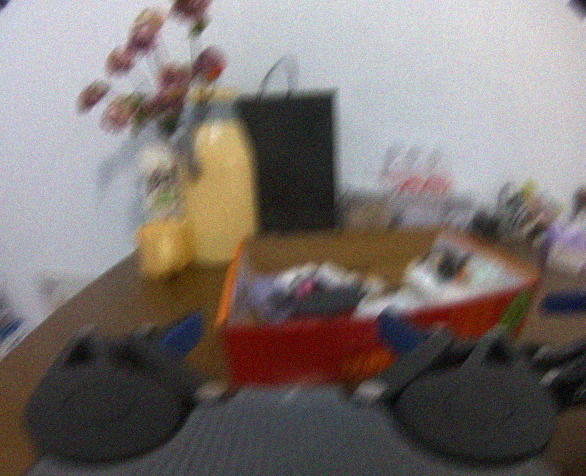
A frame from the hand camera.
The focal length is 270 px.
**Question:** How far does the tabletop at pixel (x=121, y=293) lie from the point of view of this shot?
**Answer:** ~37.4cm.

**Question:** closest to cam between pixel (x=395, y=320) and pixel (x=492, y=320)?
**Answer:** Pixel (x=395, y=320).

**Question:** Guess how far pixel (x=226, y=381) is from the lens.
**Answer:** ~21.6cm.

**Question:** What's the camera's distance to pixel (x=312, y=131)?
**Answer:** ~54.4cm.

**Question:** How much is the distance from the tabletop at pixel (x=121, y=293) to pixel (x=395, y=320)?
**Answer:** ~41.2cm.

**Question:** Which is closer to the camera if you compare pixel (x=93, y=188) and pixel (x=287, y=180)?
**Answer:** Pixel (x=287, y=180).

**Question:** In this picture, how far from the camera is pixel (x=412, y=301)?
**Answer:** ~24.5cm.

